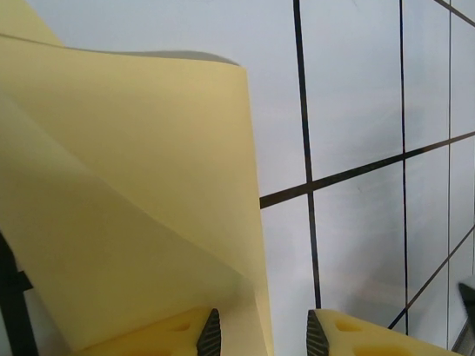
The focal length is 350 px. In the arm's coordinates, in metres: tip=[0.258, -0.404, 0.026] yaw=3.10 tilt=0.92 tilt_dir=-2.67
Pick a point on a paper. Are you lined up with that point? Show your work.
Paper: at (119, 188)
Going straight down, the gripper lands at: (222, 309)
Gap right in the picture ~ -0.032 m
Gap up in the picture ~ 0.038 m
Picture right, in the arm's axes = (cos(yaw), sin(yaw)) = (cos(3.10), sin(3.10)) = (-0.999, 0.042)
Picture up, in the arm's axes = (-sin(yaw), cos(yaw)) = (-0.042, -0.999)
Move = gap right * picture right + gap up * picture up = -0.032 * (-0.999, 0.042) + 0.038 * (-0.042, -0.999) = (0.030, -0.039) m
New position = tip + move = (0.258, -0.404) + (0.030, -0.039) = (0.288, -0.443) m
Distance to move = sqrt(0.030**2 + (-0.039)**2) = 0.049 m
Lined up (within 0.02 m)? 0.049 >= 0.02, so no
